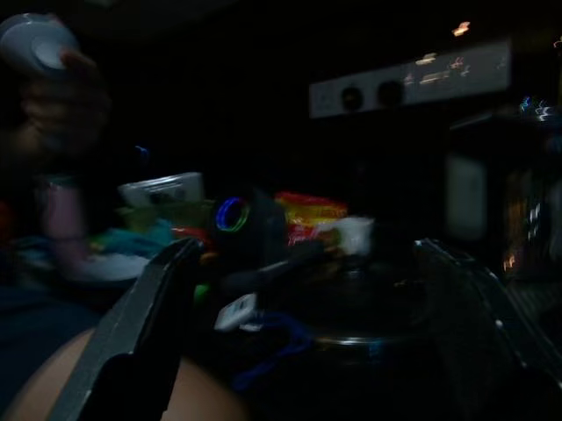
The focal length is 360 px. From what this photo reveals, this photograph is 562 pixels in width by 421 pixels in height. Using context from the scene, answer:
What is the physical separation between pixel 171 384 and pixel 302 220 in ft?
1.927

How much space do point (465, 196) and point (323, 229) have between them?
24.5 cm

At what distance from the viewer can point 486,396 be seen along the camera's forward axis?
2.87 inches

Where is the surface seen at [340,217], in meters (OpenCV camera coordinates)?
(0.105, 0.017, 0.678)

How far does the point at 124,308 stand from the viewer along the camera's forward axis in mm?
69

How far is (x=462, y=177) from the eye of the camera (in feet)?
1.700

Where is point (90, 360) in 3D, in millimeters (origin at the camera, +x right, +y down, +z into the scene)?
(-34, 27, 62)

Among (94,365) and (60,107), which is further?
(60,107)

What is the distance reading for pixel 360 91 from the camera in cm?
74.6

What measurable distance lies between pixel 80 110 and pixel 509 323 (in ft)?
1.328

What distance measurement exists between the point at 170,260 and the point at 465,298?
0.228 feet

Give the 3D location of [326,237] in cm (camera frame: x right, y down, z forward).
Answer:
(7.5, 5.1, 65.0)

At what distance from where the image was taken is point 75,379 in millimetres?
60

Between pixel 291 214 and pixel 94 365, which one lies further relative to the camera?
pixel 291 214

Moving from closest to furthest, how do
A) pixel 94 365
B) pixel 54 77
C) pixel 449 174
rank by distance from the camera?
pixel 94 365
pixel 54 77
pixel 449 174

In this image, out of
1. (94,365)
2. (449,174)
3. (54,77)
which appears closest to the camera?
(94,365)

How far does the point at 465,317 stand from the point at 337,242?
1.849 ft

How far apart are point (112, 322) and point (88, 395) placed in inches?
0.50

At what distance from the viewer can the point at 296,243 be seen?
25.01 inches

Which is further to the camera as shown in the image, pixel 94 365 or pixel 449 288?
pixel 449 288

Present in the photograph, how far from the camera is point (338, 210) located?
0.682 meters

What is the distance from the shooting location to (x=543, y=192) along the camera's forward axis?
1.447 ft

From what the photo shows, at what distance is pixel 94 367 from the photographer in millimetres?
61
